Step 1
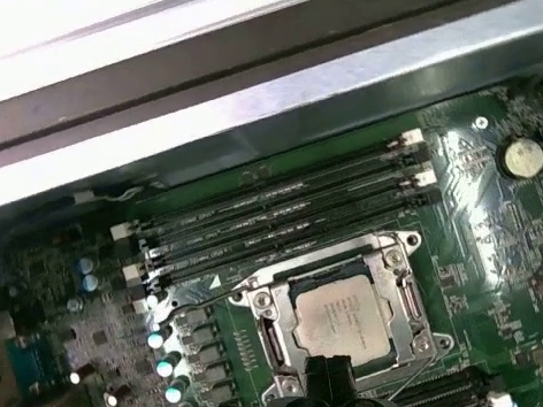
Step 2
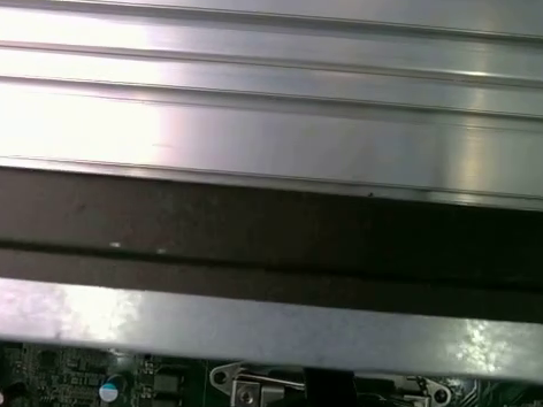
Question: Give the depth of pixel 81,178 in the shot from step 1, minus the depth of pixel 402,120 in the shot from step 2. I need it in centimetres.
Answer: -13.0cm

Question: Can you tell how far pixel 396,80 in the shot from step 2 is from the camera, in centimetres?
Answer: 21.8cm

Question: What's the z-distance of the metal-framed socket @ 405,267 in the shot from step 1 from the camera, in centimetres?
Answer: 22.8cm

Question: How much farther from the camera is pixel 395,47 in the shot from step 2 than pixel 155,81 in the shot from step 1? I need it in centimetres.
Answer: 13.1cm

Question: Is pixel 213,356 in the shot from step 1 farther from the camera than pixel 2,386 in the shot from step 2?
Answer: Yes

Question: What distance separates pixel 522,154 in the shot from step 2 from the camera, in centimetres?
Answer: 21.4cm

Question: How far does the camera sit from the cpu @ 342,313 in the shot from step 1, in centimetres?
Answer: 22.7cm

